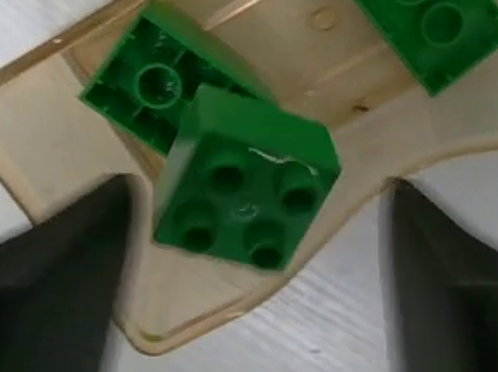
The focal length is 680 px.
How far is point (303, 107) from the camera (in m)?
0.216
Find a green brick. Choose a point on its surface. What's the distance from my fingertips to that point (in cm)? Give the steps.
Where the fingertips would meet: pixel (249, 194), depth ≈ 14.9 cm
Green brick: pixel (251, 172), depth ≈ 12.6 cm
Ahead = object depth - fingertip depth = 12.6 - 14.9 = -2.3 cm
Right of the fingertips ≈ 0.1 cm
Down from the fingertips ≈ -0.7 cm
Distance = √(ahead² + right² + down²) = √((-2.3)² + 0.1² + (-0.7)²) = 2.4 cm
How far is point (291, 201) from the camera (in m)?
0.130
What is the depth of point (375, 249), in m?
0.236
